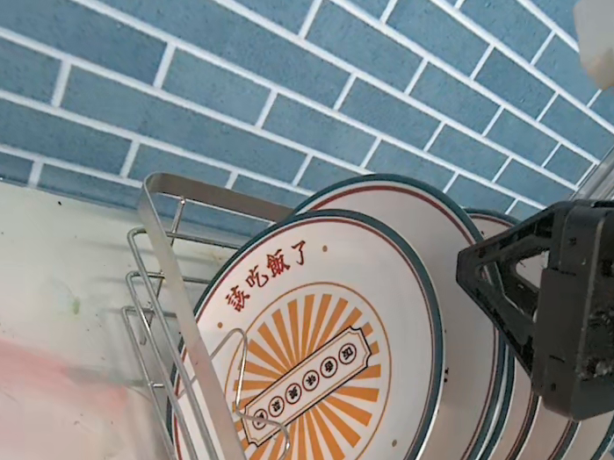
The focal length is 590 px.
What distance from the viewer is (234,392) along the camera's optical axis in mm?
349

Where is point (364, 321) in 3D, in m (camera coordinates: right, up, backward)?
(0.032, -0.048, -0.316)

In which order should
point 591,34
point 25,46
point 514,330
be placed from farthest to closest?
point 25,46, point 514,330, point 591,34

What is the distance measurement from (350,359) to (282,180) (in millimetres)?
326

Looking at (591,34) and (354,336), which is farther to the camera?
(354,336)

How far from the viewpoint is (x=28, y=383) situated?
35.9 cm

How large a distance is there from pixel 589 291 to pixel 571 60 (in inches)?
22.30

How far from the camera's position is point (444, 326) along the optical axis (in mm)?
293

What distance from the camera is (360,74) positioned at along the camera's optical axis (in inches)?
22.73

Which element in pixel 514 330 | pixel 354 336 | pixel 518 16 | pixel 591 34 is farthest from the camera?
pixel 518 16

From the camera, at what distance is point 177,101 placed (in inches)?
21.08

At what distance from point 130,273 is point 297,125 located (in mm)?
206

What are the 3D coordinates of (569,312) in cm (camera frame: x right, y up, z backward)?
(7.9, -2.3, -16.7)

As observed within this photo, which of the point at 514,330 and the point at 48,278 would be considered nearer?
the point at 514,330

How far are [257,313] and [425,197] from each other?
119 millimetres

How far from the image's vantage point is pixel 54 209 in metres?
0.494

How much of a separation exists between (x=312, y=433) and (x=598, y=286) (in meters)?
0.187

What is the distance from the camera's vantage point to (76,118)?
518 mm

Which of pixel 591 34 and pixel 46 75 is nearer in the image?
pixel 591 34

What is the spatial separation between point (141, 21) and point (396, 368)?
32.5 cm

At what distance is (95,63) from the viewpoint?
49.8 cm

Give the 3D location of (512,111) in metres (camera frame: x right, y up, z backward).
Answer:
(0.232, 0.118, -0.670)

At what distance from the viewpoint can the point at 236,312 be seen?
37.0 centimetres
